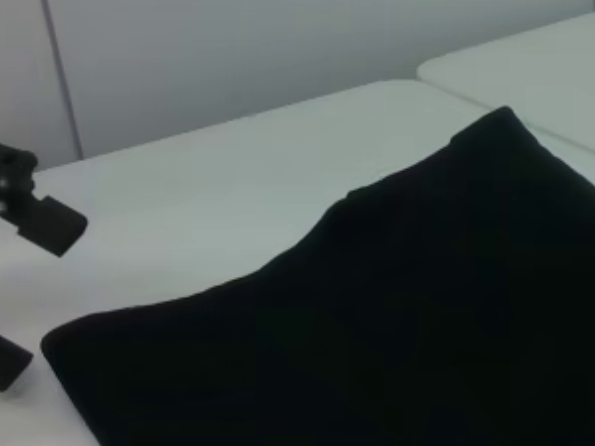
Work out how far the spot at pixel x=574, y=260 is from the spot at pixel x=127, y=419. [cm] Estimated: 20.0 centimetres.
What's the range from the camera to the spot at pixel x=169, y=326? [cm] I'd estimate 51.1 centimetres.
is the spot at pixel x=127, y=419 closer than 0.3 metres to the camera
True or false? false
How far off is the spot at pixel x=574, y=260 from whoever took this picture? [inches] Roughly 20.3 inches.
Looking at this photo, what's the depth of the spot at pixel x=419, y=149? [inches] The spot at pixel x=419, y=149 sits about 26.6 inches away.
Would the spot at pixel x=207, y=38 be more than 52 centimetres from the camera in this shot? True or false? true
